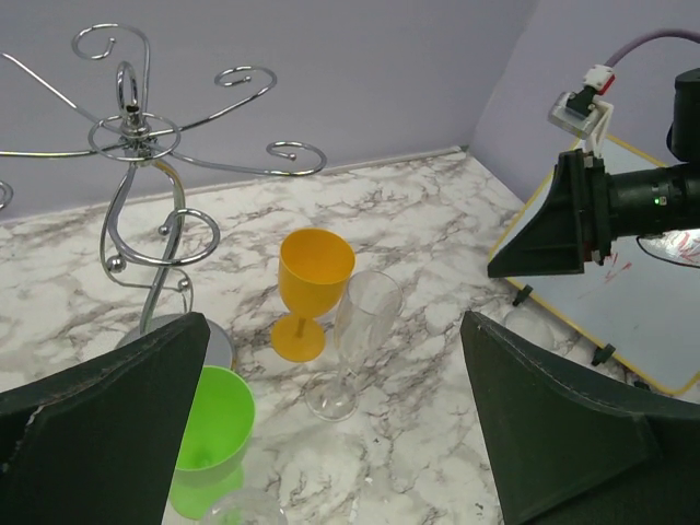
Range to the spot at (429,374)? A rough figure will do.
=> Close to 23 inches.
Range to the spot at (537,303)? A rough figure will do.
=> Close to 29 inches.
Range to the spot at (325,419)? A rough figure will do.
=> Close to 20 inches.
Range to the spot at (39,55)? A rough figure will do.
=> Close to 19 inches.
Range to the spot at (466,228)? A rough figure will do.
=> Close to 33 inches.
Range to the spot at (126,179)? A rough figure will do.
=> Close to 12 inches.
